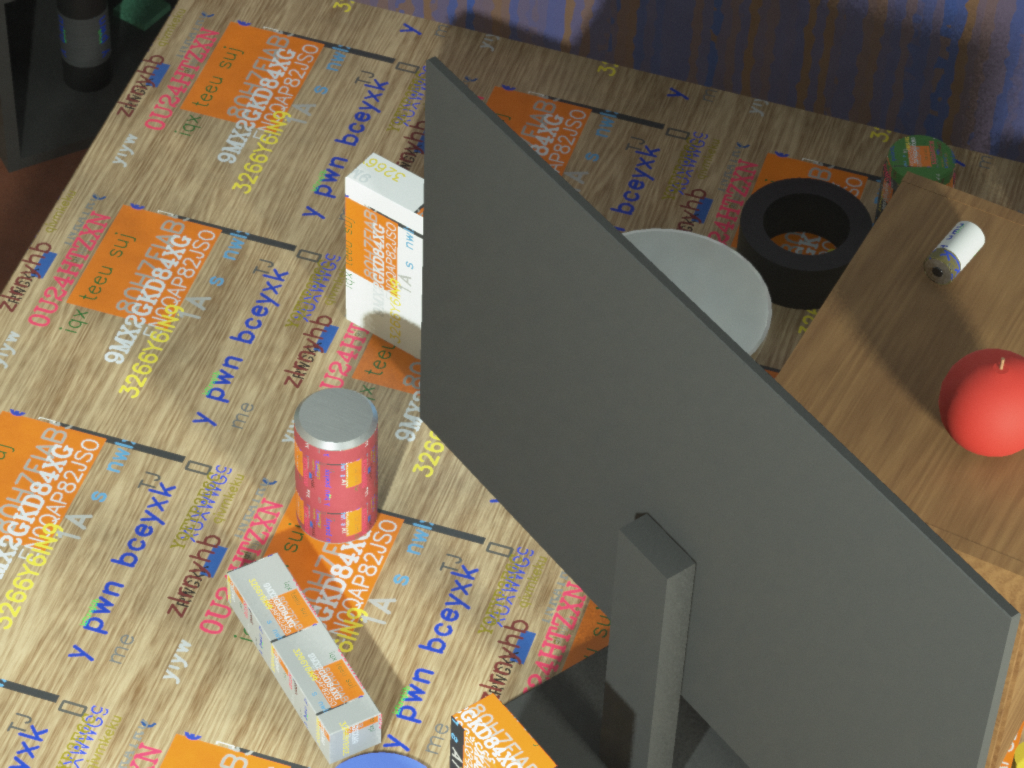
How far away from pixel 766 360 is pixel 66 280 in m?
0.607

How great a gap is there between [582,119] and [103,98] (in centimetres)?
110.2

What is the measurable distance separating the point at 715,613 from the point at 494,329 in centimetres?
27.1

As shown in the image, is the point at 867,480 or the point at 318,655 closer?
the point at 867,480

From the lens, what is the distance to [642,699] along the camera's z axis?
237.0 cm

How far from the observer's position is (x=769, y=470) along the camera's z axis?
6.961 feet

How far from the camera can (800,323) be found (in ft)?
9.221

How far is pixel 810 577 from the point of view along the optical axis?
2.138m

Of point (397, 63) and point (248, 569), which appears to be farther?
point (397, 63)

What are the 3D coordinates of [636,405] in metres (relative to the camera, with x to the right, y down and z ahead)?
(0.085, 0.015, 2.237)

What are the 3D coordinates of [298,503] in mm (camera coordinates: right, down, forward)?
(-171, 96, 2615)

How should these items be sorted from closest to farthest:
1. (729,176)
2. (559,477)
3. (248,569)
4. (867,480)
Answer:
(867,480) < (559,477) < (248,569) < (729,176)

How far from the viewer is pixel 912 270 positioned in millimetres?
2507

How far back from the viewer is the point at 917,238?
8.305 ft

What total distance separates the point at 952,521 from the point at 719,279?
1.654 ft

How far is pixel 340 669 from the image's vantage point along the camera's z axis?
2494 mm

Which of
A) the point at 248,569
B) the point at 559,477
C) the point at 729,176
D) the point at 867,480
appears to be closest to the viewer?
the point at 867,480

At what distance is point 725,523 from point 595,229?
8.59 inches

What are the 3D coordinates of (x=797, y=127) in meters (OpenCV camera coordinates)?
(0.261, -0.234, 2.978)

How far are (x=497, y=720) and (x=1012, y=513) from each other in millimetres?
400

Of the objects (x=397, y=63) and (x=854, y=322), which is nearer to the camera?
(x=854, y=322)

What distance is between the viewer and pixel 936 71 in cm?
291.2

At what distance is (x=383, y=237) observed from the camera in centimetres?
269.1
